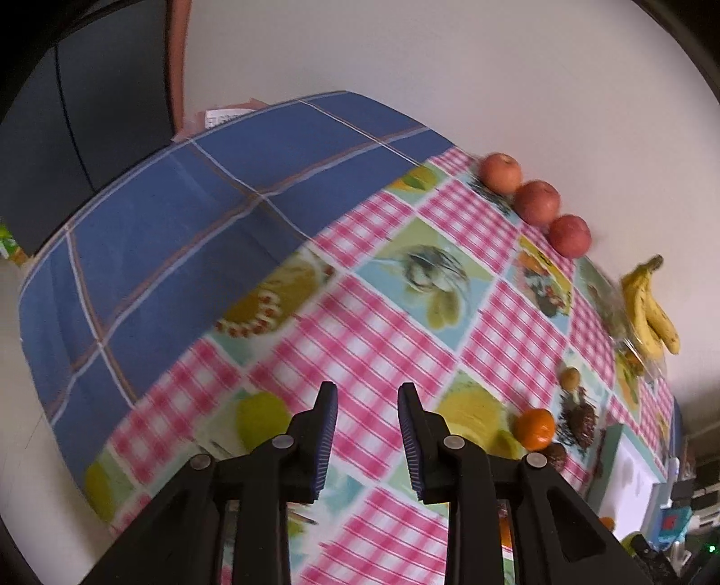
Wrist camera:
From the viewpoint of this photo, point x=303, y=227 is 25.1 cm away.
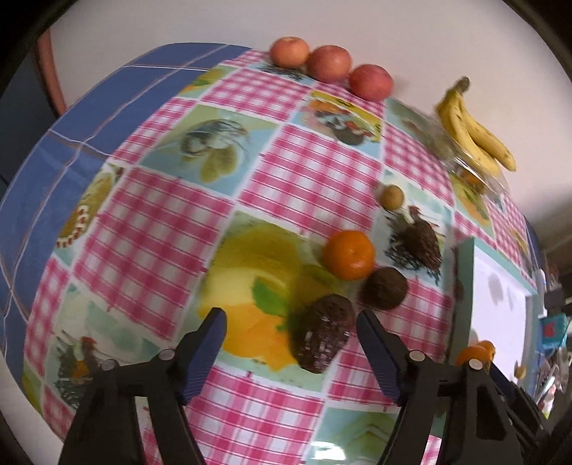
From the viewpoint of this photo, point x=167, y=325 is 13.5 cm away.
